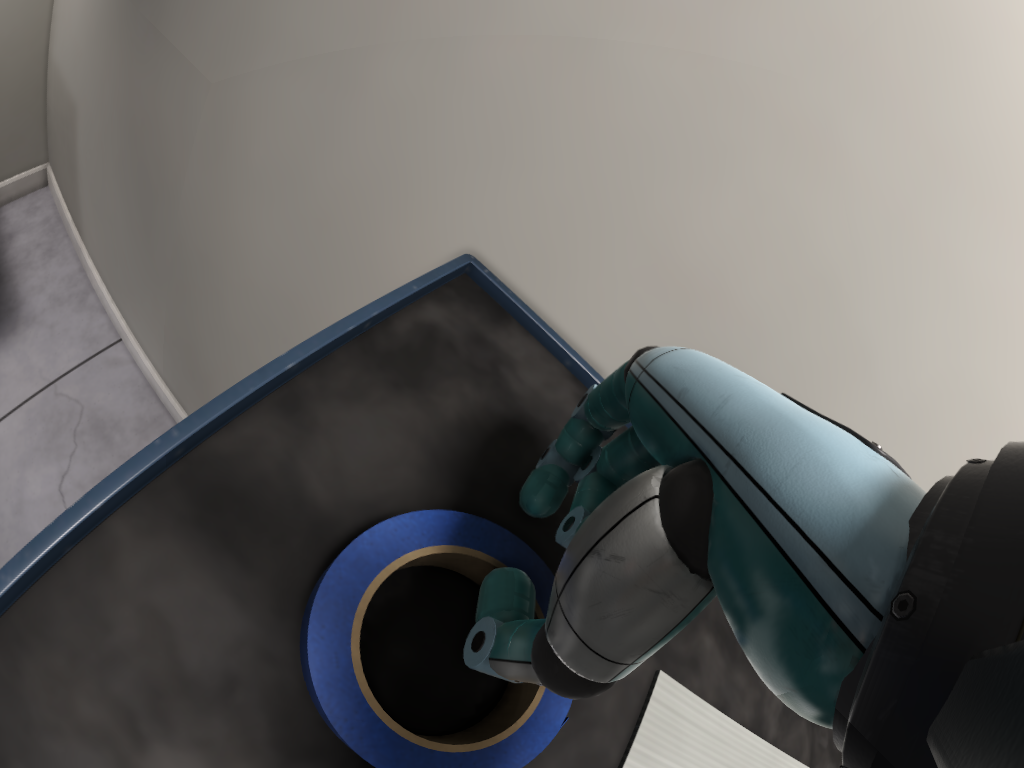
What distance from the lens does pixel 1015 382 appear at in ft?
0.511

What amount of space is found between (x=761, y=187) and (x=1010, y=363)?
0.212 meters

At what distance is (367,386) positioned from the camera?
0.216 meters

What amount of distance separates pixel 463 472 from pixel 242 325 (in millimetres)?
476

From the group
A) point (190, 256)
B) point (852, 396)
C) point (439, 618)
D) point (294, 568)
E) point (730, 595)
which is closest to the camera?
point (730, 595)

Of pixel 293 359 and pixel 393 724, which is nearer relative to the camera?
pixel 393 724

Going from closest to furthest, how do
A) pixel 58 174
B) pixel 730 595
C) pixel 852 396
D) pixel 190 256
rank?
pixel 730 595 < pixel 852 396 < pixel 190 256 < pixel 58 174

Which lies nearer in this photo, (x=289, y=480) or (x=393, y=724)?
(x=393, y=724)

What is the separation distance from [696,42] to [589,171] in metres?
0.103

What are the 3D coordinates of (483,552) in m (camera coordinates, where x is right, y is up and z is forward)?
(-0.012, -0.069, 0.172)

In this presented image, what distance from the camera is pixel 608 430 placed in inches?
7.36

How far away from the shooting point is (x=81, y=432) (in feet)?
2.472

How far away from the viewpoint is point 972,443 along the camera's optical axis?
18.9cm

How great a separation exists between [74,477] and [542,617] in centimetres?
121.2

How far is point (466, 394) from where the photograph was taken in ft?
0.817

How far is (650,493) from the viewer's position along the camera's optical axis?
86 mm

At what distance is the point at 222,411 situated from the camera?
0.157m

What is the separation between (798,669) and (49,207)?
2068 millimetres

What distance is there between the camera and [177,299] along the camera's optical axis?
24.04 inches

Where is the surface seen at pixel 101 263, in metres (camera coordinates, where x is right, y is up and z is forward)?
(-1.127, 0.331, 0.819)

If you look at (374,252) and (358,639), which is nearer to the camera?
(358,639)

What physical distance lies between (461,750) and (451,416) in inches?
6.37

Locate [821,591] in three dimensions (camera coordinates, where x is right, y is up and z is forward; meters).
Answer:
(0.043, -0.029, 0.047)
